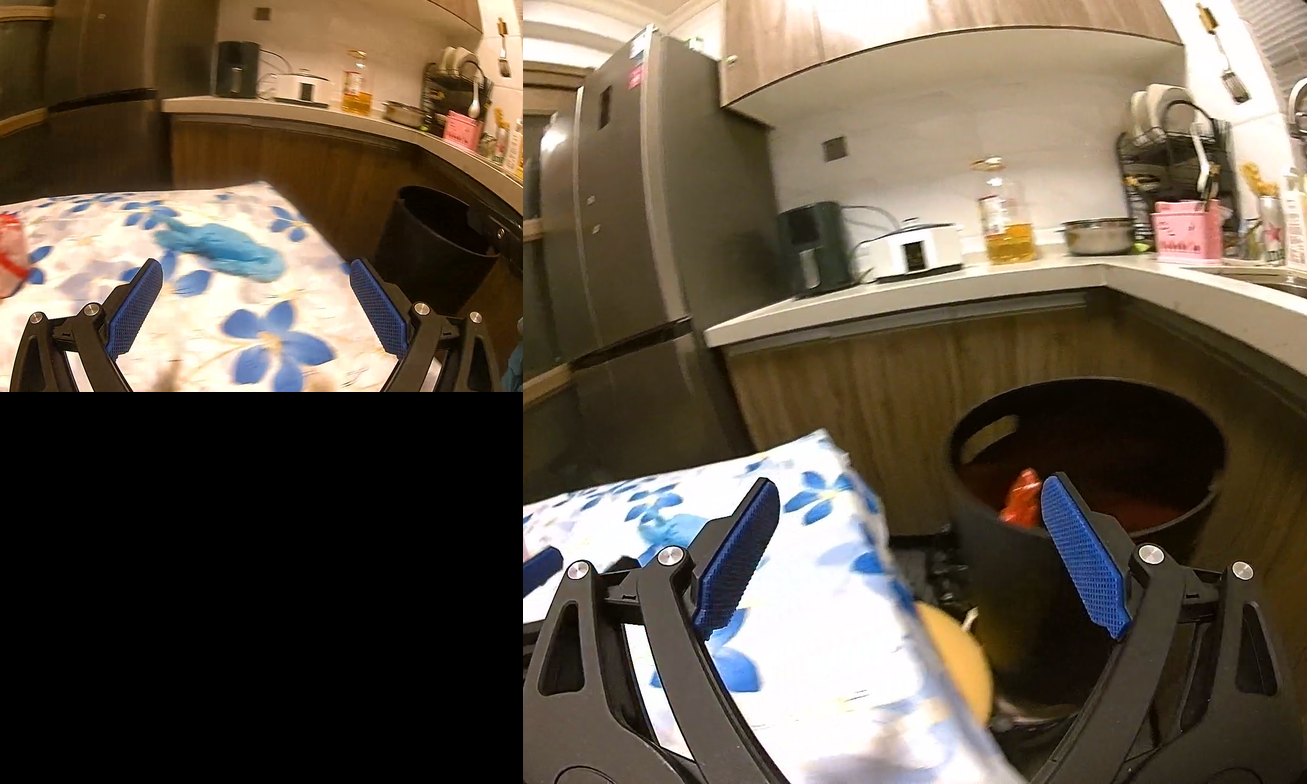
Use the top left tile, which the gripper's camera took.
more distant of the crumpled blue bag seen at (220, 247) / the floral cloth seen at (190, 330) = crumpled blue bag
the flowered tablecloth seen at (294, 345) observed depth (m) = 0.170
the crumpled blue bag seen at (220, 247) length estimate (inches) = 6.1
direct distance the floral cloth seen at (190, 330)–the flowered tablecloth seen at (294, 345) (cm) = 9.2
